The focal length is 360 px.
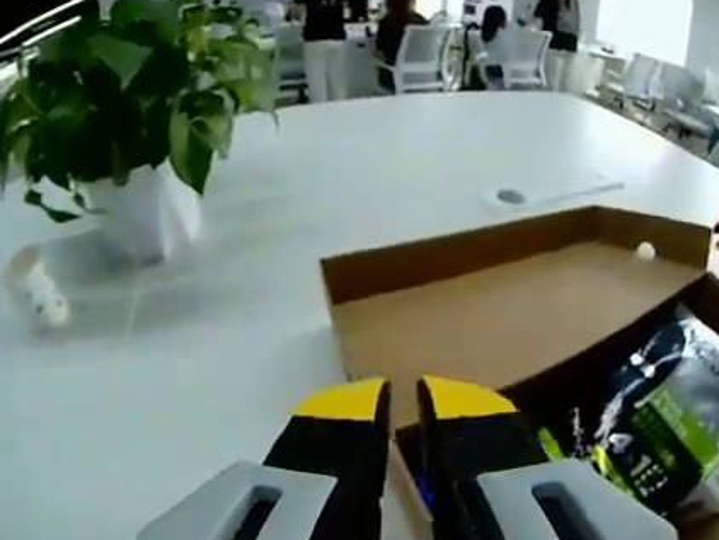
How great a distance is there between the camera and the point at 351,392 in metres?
0.103

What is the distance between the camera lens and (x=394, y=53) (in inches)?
90.87

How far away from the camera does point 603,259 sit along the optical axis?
289mm

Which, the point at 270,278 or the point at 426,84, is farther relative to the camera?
the point at 426,84

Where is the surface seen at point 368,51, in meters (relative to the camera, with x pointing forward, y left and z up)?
(2.477, -0.032, 1.704)

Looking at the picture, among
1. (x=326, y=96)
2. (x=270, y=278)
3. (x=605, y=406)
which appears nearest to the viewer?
(x=605, y=406)

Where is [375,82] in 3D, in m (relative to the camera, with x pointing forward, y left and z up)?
(2.619, -0.100, 1.493)

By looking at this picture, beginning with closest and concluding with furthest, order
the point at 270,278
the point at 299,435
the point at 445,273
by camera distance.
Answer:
1. the point at 299,435
2. the point at 445,273
3. the point at 270,278

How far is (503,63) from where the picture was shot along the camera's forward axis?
2.579 metres

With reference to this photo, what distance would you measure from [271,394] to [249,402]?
0.020 metres

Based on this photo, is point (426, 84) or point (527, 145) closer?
point (527, 145)

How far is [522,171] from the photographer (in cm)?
53.2

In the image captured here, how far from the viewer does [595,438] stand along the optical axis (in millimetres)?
176

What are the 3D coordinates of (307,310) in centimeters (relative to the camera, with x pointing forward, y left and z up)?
(33.8, 4.9, -3.9)

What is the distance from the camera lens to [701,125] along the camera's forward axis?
2.073 meters

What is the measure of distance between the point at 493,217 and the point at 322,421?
16.02 inches

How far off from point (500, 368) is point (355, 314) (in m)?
0.131

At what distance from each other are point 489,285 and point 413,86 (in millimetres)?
2561

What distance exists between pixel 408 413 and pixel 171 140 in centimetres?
25.6

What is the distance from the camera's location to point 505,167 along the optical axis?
0.543m

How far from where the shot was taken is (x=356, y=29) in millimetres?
2614

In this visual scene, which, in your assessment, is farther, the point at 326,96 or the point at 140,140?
the point at 326,96

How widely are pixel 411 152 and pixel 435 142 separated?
0.070 meters
